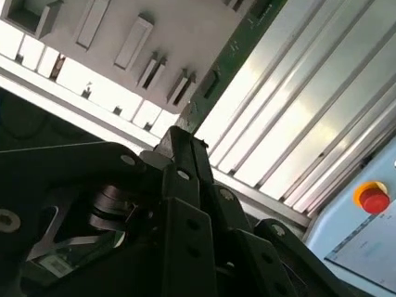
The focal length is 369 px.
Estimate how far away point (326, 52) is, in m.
0.38
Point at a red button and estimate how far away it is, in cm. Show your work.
Position in the image: (372, 200)
Edge pixels: (364, 191), (383, 210)
Size in pixels = √((383 - 364)² + (210 - 191)²) = 27 px
Actual size ≈ 2.9 cm
Distance = focal length × actual size / size in pixels = 369 × 2.9 / 27 = 39.6 cm
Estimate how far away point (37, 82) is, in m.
0.41
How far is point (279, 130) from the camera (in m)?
0.42
